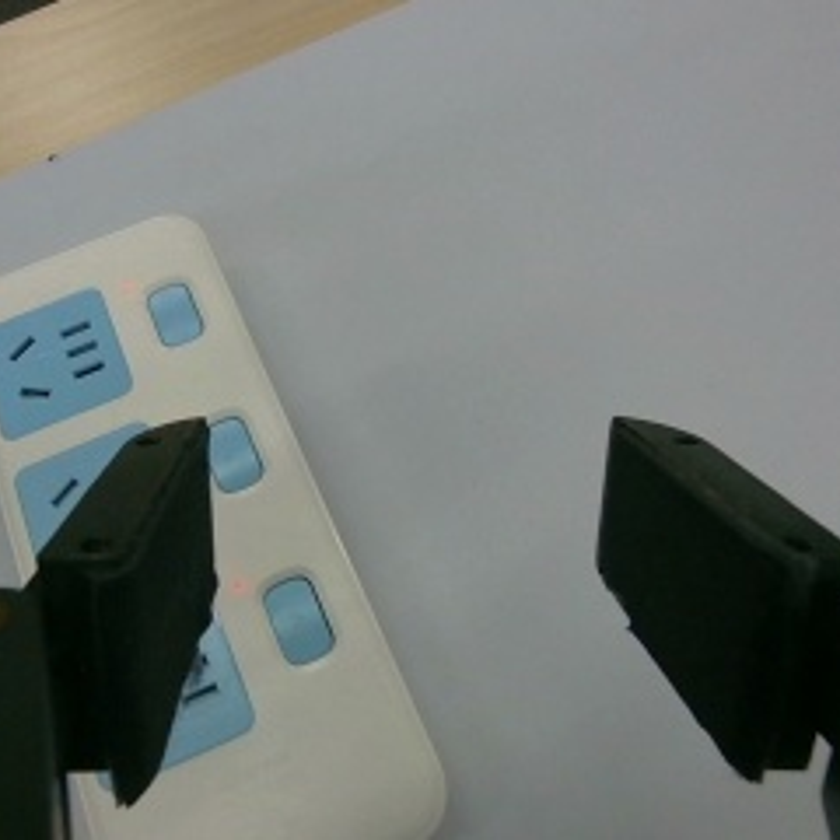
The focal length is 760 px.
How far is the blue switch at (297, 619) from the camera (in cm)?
16.3
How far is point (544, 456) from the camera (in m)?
0.209
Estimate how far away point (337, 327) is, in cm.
22.8
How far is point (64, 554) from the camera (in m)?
0.072
